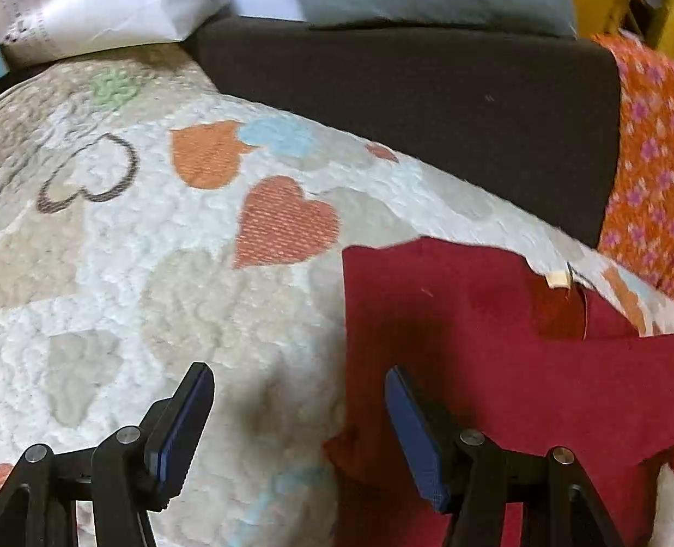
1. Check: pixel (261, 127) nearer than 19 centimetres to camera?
no
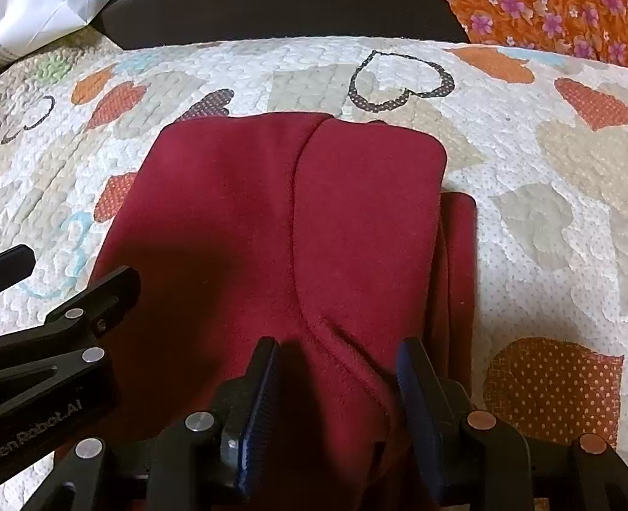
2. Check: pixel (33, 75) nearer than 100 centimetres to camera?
yes
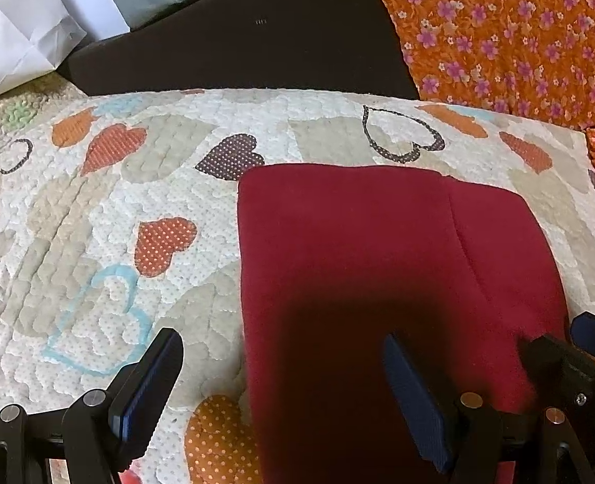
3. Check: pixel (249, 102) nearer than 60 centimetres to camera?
yes
